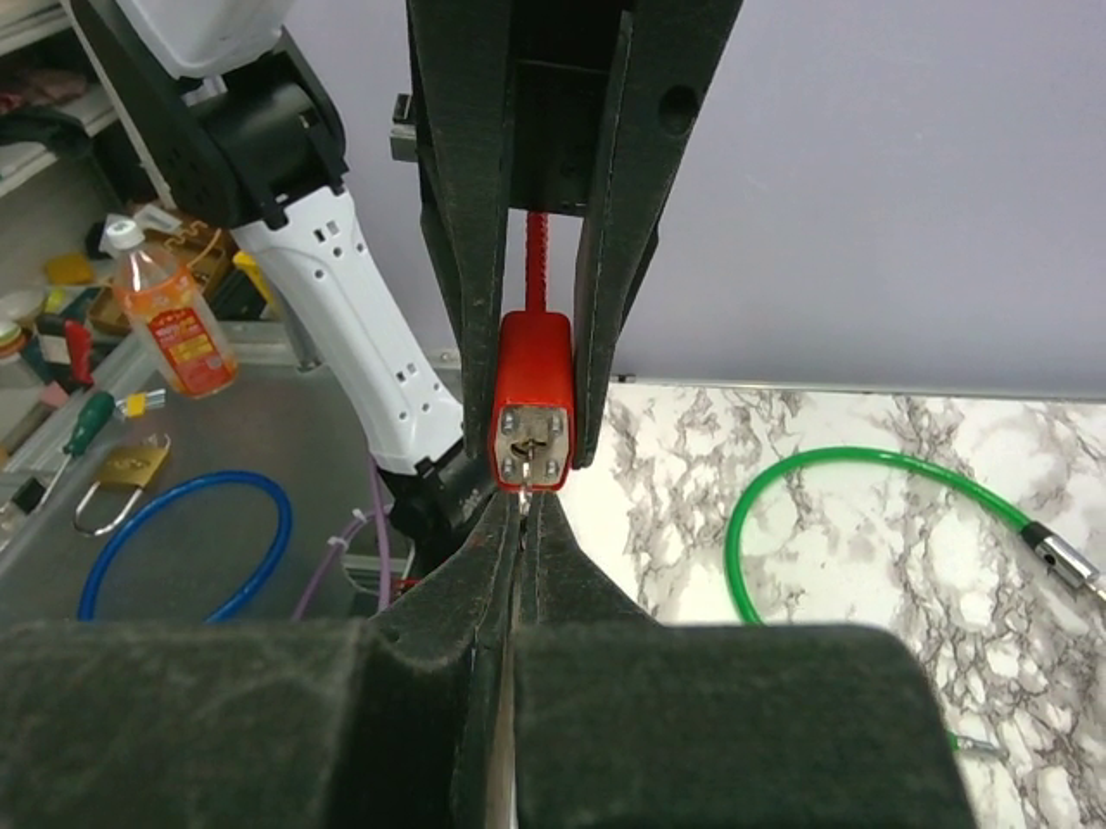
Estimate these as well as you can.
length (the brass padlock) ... 12.0 cm
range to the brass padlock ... 71.1 cm
